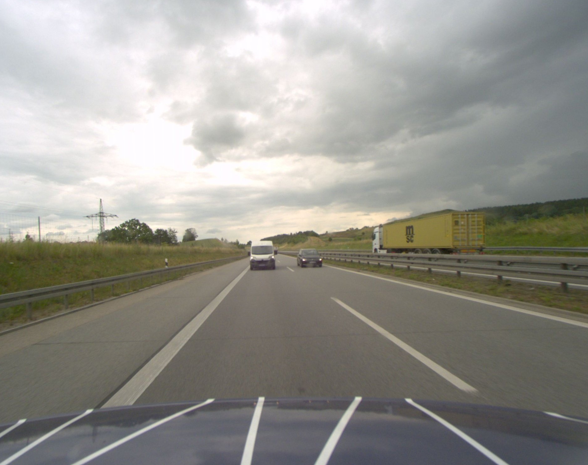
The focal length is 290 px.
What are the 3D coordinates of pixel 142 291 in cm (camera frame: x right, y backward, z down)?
(-705, -1231, 272)

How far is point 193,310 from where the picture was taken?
7.87 meters

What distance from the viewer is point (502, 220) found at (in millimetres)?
20638

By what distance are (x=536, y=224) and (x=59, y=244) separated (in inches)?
1555

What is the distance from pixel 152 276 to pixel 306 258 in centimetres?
1669

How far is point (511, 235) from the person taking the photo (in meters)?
20.6

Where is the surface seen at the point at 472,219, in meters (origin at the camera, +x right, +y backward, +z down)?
(11.64, -20.70, -0.80)

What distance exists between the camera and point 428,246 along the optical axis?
1013 inches

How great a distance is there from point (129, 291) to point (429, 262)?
14254mm

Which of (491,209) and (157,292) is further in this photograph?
(491,209)

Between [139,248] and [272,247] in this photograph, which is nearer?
[139,248]

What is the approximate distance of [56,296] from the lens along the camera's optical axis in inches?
288

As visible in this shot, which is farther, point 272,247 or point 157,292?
point 272,247

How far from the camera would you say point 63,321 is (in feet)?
22.7

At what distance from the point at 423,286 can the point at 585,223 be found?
947 inches

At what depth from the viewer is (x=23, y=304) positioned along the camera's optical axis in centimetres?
737

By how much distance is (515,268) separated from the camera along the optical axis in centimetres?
1005

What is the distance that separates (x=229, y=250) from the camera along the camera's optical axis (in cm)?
7342

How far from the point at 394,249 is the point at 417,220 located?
561 cm

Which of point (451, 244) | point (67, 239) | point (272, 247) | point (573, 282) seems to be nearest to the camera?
point (573, 282)

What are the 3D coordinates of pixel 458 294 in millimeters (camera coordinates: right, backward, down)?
(5396, -10155, 2108)

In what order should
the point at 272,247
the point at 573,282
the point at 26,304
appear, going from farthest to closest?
the point at 272,247 → the point at 573,282 → the point at 26,304

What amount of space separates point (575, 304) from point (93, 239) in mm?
21327
